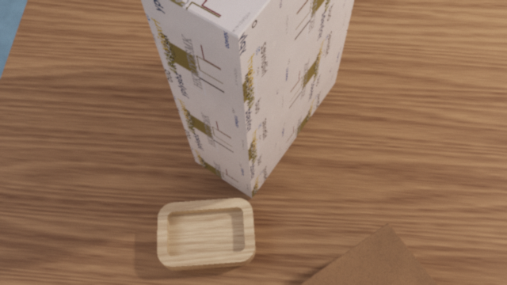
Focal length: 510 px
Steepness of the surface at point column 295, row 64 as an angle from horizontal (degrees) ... 90 degrees
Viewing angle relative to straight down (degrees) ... 25 degrees
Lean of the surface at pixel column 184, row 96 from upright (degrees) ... 0 degrees
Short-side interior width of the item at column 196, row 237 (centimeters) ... 3.7 cm
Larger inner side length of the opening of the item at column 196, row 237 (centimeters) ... 6.3 cm
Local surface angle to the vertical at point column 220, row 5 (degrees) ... 90 degrees
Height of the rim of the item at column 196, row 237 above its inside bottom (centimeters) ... 0.8 cm
